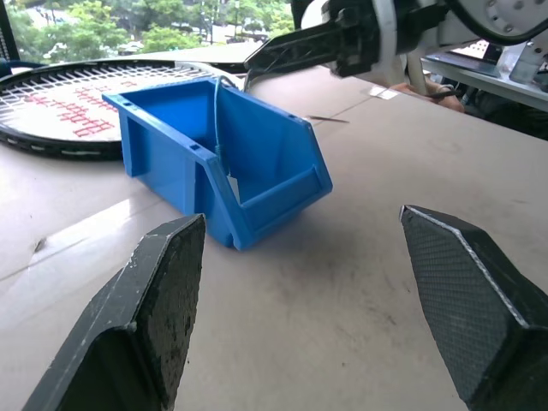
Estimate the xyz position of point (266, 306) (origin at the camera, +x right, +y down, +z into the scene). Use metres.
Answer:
(-0.005, 0.067, 0.226)

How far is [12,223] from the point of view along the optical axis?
0.251m

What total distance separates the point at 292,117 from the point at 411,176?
0.663ft

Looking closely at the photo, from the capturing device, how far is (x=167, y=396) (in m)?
0.069

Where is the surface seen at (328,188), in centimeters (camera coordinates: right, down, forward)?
(4.5, -1.5, 28.4)

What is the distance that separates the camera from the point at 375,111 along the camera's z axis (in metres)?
0.577

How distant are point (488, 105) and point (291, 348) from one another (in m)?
1.179

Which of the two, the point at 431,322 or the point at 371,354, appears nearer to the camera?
the point at 431,322

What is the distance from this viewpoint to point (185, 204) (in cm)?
25.5

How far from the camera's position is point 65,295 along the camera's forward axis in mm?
209

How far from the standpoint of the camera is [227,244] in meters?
0.260

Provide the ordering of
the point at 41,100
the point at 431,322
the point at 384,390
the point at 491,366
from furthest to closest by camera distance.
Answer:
the point at 41,100 → the point at 384,390 → the point at 431,322 → the point at 491,366

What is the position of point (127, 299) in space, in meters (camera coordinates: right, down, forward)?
(-0.027, 0.017, 0.062)

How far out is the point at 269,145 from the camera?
1.003ft

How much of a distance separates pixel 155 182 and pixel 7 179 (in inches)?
5.28

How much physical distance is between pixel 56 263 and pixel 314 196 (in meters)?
0.194

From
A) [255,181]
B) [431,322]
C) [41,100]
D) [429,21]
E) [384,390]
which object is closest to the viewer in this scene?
[431,322]

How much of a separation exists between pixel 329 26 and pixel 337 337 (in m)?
0.215

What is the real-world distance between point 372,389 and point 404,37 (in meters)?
0.240

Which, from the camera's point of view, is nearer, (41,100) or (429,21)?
(429,21)

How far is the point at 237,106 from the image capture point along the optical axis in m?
0.316

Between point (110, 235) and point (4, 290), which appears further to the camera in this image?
point (110, 235)

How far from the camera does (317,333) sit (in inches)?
8.44
